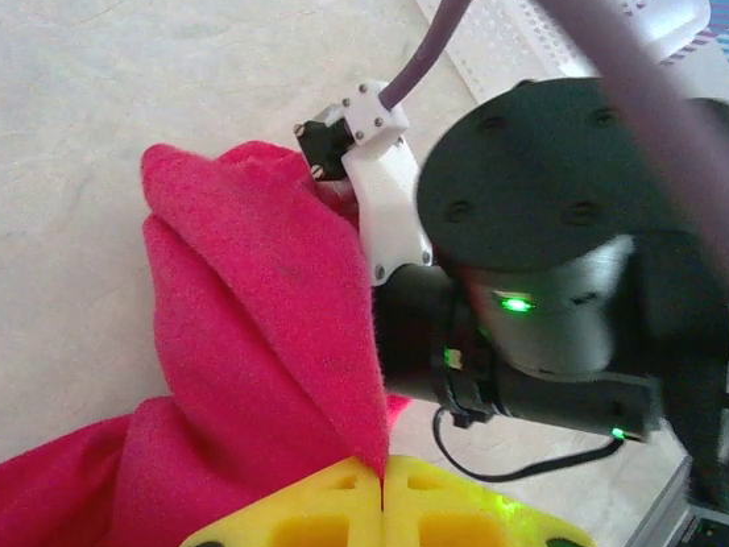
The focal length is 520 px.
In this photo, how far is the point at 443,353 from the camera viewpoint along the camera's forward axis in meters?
0.18

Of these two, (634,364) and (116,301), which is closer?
(634,364)

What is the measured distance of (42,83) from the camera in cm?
31.8

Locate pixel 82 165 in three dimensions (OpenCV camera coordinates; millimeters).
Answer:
(-170, -65, 316)

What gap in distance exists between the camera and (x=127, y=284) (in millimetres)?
310

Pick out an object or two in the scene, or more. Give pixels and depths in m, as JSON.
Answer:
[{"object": "t-shirt", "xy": [256, 302], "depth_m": 0.156}]

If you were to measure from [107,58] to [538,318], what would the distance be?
33.8 cm

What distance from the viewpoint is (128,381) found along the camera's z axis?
29.7 cm

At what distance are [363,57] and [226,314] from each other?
12.19 inches

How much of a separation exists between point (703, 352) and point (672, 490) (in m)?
0.44

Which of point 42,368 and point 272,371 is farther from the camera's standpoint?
point 42,368

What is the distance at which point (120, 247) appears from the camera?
31.4cm

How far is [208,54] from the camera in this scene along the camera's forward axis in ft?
1.21

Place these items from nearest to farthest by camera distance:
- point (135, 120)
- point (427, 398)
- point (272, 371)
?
1. point (272, 371)
2. point (427, 398)
3. point (135, 120)

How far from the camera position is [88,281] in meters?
0.30

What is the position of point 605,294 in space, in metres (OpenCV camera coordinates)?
(0.050, 0.004, 0.106)

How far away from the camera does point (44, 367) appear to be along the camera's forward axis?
11.10 inches

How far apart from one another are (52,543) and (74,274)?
0.14 metres
